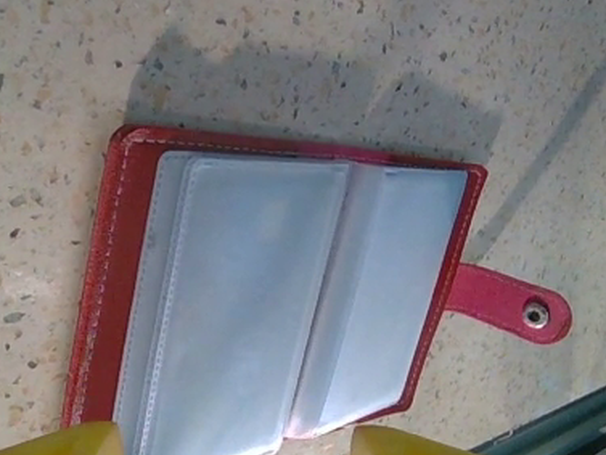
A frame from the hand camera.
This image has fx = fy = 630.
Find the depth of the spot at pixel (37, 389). 142 millimeters
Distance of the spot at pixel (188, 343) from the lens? 158 millimeters
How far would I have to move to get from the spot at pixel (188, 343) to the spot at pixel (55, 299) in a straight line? 36 millimeters
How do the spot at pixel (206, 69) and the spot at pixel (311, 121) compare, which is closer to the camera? the spot at pixel (206, 69)
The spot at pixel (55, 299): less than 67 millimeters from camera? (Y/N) N
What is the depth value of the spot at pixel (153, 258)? 143 millimeters
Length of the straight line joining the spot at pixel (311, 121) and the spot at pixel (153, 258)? 63 millimeters
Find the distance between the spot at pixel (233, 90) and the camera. 155 millimeters
